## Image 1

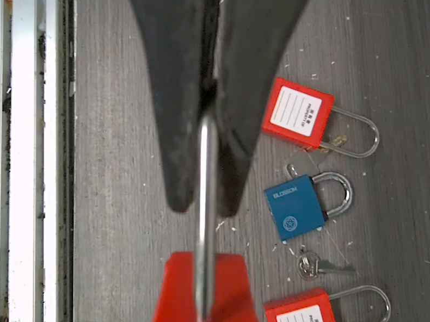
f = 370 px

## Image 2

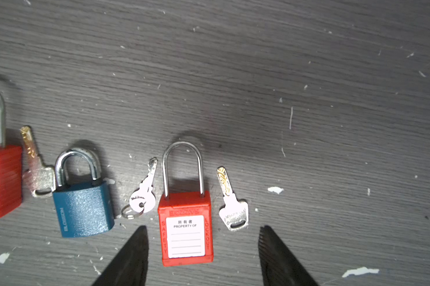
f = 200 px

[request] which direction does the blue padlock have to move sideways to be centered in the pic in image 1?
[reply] Left.
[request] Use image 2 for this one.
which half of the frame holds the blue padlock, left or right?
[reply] Left.
